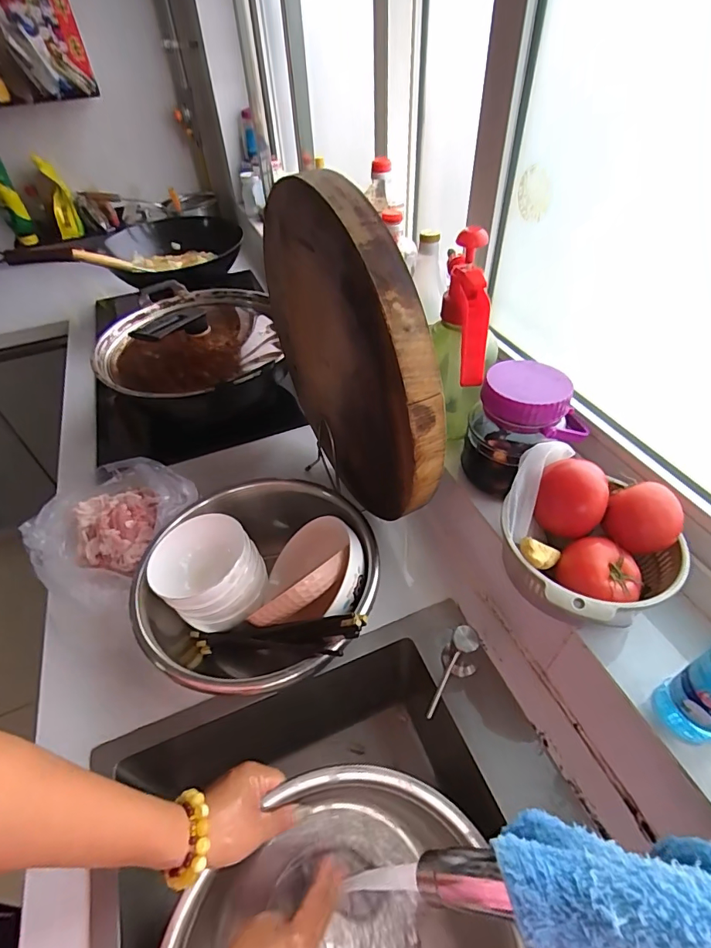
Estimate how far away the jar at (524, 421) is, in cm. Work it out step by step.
Endpoints: (503, 360), (503, 498)
Real size ≈ 16.5 cm
Size in the image = 498 - 360 = 138 px
Focal length ≈ 460 px
Distance = focal length × real size / size in the image = 460 × 16.5 / 138 = 55.0 cm
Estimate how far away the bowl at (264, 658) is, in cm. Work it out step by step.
Endpoints: (131, 585), (378, 585)
Real size ≈ 29.6 cm
Size in the image = 378 - 131 = 247 px
Distance = focal length × real size / size in the image = 460 × 29.6 / 247 = 55.1 cm
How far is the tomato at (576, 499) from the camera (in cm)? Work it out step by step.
Endpoints: (571, 457), (571, 540)
Real size ≈ 8.2 cm
Size in the image = 540 - 457 = 83 px
Distance = focal length × real size / size in the image = 460 × 8.2 / 83 = 45.4 cm
